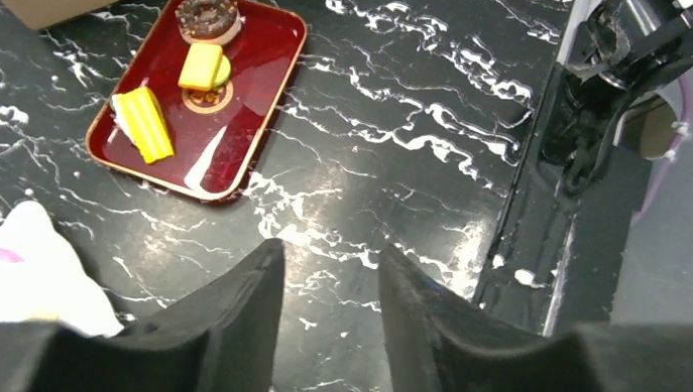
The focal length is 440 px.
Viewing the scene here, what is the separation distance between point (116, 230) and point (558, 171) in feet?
1.50

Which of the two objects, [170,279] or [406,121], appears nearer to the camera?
[170,279]

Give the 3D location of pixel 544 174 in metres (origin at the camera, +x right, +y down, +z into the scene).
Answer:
(0.209, -0.022, 0.464)

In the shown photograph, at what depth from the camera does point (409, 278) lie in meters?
0.10

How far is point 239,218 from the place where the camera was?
433 millimetres

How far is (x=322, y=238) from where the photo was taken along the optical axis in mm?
429

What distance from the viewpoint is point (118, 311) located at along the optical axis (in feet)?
1.30

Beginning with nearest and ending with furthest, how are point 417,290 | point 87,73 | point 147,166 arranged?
point 417,290
point 147,166
point 87,73

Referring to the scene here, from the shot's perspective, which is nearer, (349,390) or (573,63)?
(349,390)

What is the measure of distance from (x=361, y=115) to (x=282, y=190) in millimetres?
121

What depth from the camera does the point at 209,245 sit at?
421 mm

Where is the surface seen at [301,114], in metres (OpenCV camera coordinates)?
(-0.050, -0.089, 0.475)

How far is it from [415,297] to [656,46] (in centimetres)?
39.0

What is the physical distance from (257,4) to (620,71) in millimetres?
381

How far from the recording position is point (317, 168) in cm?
45.4

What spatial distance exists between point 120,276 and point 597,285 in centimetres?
45.8

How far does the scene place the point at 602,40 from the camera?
40.1 centimetres

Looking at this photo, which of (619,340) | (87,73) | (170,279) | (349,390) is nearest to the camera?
(619,340)

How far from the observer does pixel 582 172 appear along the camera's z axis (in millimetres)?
461

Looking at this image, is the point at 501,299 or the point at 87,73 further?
the point at 87,73

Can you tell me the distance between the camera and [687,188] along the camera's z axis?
1.525 feet

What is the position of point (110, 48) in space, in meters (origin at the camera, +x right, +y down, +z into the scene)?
(-0.274, -0.171, 0.494)

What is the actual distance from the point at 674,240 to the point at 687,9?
224 mm
